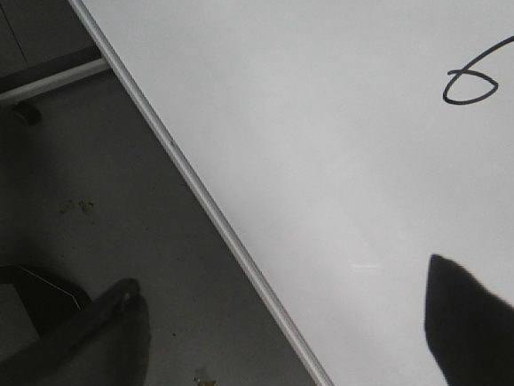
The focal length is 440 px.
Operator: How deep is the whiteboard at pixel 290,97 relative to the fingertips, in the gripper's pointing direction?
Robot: 290 mm
